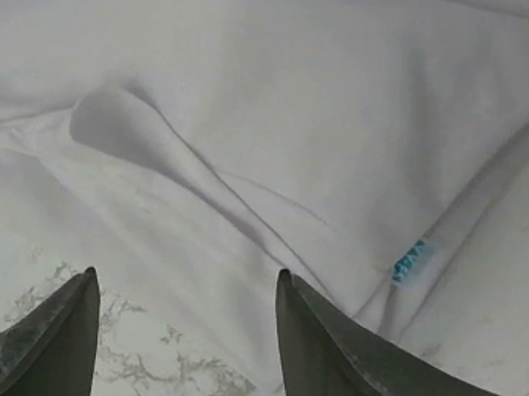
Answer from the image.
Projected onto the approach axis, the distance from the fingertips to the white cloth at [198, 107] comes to 13 cm.
